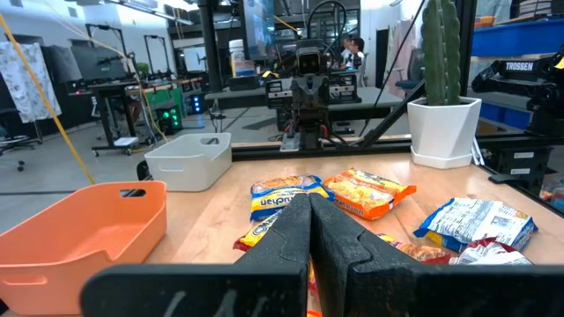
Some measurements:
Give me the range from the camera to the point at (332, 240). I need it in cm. About 7 centimetres
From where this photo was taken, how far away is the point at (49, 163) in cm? About 387 centimetres
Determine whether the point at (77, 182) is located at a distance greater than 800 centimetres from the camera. No
